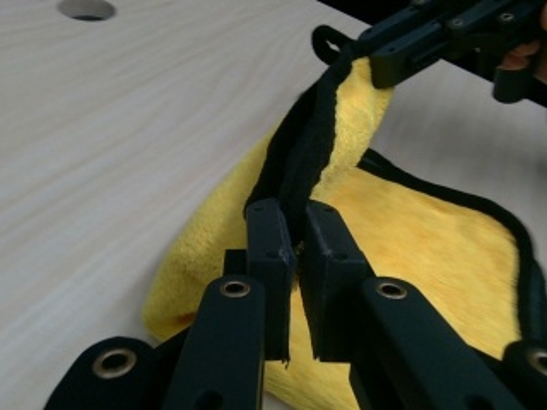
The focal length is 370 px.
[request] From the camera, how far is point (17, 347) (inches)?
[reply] 5.8
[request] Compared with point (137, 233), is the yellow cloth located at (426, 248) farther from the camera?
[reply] yes
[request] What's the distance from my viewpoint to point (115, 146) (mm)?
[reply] 233
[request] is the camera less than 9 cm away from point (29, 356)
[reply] no
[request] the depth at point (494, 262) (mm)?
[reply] 241
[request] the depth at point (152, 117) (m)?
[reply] 0.260
